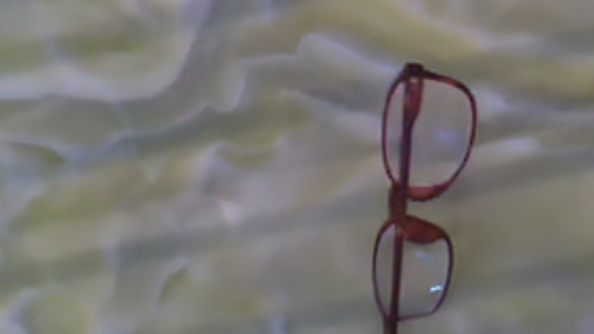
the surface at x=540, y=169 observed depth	12 in
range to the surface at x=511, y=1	11 in
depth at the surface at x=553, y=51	11 in
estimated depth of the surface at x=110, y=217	14 in
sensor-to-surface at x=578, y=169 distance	12 in
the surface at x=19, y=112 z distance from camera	13 in
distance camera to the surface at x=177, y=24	12 in
